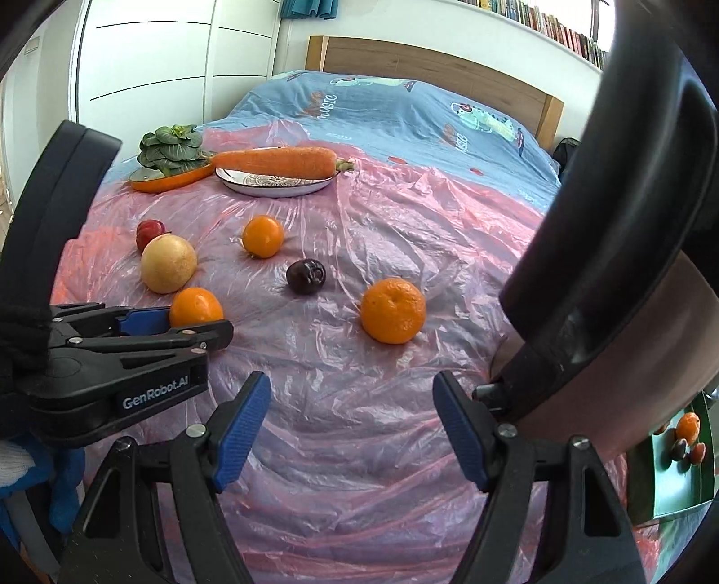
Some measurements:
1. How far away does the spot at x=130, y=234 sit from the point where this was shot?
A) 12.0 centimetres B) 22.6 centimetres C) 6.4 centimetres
B) 22.6 centimetres
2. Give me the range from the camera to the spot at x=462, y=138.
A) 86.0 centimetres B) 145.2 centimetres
A) 86.0 centimetres
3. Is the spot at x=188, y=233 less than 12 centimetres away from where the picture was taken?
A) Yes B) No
B) No
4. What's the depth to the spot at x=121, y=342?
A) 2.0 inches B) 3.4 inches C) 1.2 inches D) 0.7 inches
B) 3.4 inches
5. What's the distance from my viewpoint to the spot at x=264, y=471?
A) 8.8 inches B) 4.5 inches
B) 4.5 inches
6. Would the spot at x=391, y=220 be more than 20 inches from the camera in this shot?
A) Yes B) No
B) No
